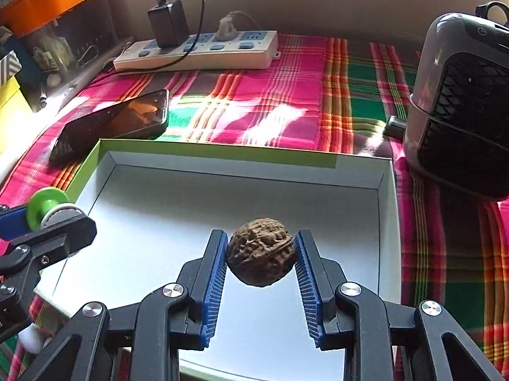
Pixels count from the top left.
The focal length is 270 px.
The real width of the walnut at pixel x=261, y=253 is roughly 2.8cm.
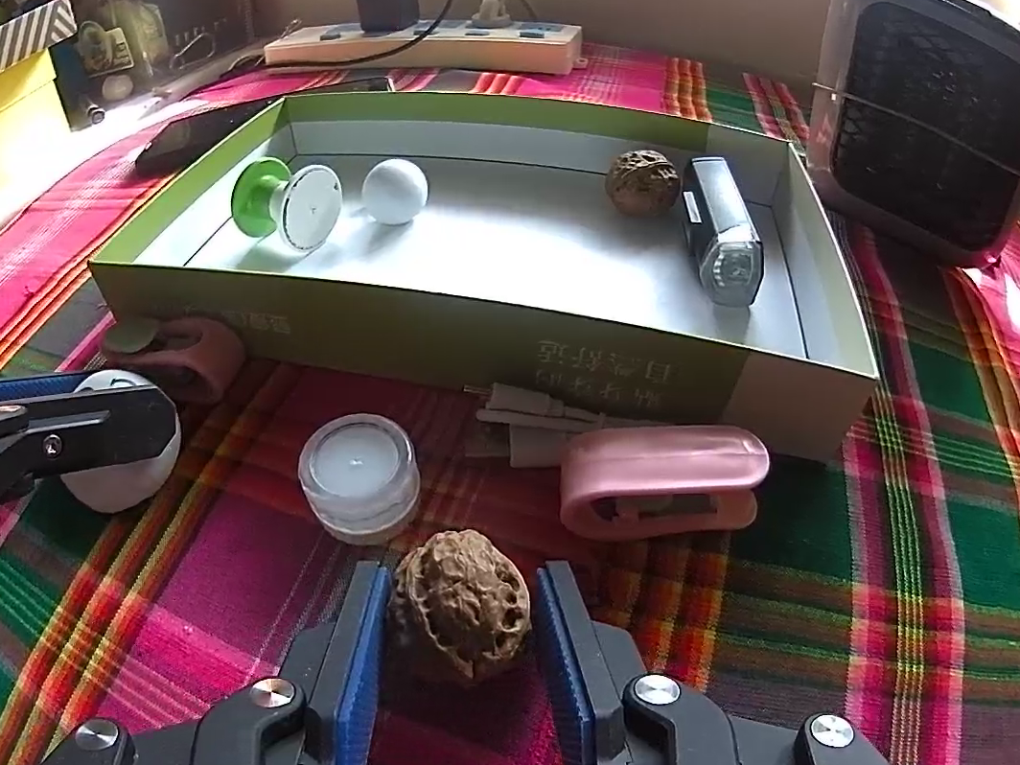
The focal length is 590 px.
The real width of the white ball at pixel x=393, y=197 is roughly 2.5cm.
